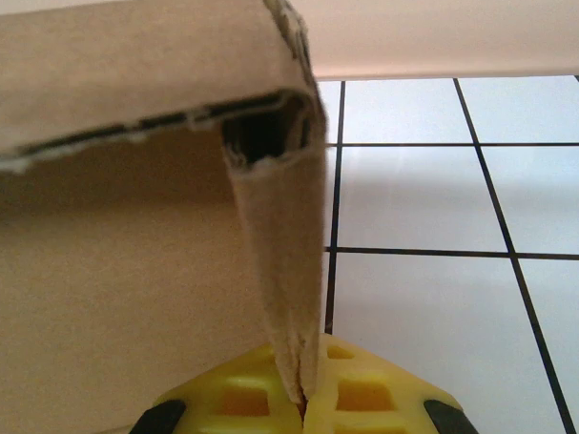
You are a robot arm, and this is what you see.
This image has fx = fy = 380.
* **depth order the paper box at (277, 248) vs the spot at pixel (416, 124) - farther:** The spot at pixel (416, 124).
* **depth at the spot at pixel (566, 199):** 9 inches.
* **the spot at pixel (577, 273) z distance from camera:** 8 inches.
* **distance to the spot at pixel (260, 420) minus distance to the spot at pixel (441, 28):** -11 inches.
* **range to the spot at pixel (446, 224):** 9 inches.
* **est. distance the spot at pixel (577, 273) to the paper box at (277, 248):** 8 inches.
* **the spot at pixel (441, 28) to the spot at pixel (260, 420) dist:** 15 inches.
